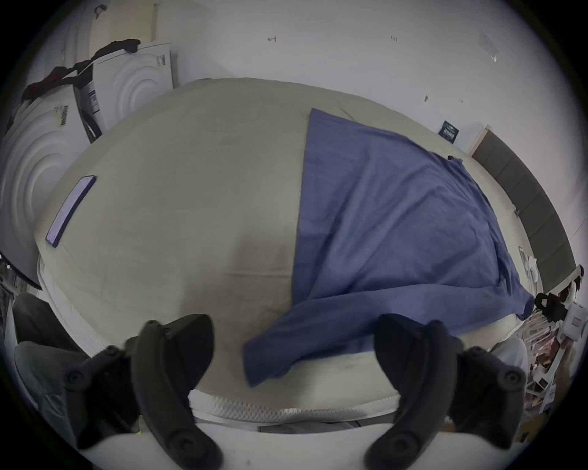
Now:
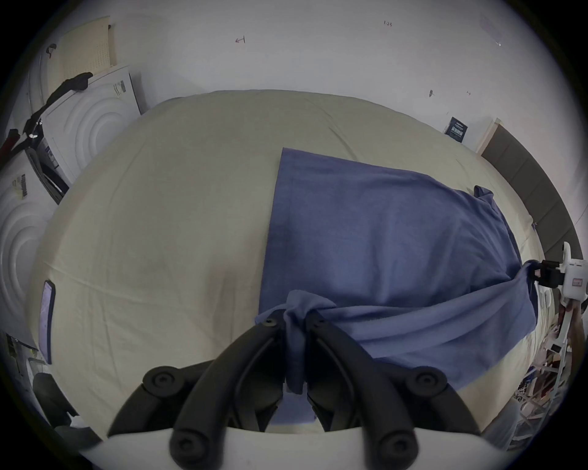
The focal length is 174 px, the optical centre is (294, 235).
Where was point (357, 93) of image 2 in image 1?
[362, 94]
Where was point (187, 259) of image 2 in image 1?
[265, 137]
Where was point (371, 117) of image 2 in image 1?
[372, 108]
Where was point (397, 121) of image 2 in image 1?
[392, 115]
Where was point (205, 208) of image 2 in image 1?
[272, 123]
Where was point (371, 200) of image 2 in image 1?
[368, 137]
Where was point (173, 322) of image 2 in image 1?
[254, 157]
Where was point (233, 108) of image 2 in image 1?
[271, 89]
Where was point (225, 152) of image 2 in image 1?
[277, 107]
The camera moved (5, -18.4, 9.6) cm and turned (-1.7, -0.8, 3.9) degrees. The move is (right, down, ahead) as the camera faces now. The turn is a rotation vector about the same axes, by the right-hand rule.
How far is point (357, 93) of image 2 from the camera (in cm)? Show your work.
In image 1: (362, 94)
Lens distortion: too large to triangulate
Estimated depth ≈ 62.7 cm
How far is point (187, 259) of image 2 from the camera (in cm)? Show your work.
In image 1: (265, 137)
Lens distortion: too large to triangulate
Estimated depth ≈ 14.8 cm
